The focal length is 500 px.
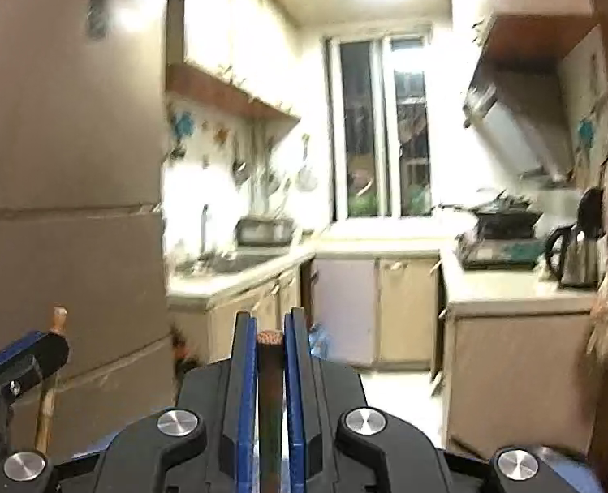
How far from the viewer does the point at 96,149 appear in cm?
100.9

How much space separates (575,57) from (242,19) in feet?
5.343

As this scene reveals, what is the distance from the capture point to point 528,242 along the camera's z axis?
1.935 meters

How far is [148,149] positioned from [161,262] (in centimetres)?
29.5

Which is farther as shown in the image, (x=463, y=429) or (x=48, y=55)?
(x=463, y=429)

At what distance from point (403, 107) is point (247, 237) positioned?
1.446 m

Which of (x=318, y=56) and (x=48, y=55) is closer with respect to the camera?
(x=48, y=55)

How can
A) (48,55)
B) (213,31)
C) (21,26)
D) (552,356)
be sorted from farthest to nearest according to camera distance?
(213,31) > (552,356) > (48,55) > (21,26)

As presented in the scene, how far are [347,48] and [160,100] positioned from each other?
2575 mm

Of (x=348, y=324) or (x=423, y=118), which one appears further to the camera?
(x=423, y=118)

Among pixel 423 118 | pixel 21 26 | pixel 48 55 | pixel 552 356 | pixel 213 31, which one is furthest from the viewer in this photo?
pixel 423 118

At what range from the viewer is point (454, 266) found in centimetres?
212.5

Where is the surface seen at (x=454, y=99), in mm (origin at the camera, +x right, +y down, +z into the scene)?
(1065, -1006, 3288)

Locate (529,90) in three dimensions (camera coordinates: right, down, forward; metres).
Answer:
(0.986, -0.646, 1.928)

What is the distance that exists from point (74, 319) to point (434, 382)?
2340 mm

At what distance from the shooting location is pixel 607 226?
1200mm

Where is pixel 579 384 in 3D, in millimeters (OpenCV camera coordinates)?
(898, 469, 1414)

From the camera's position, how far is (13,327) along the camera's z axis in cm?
80.6

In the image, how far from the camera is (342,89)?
3517 millimetres

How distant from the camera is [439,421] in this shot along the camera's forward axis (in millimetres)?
2332

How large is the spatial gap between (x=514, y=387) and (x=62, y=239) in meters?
1.365

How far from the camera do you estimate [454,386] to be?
151.5 cm

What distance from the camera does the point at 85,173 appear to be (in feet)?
3.229
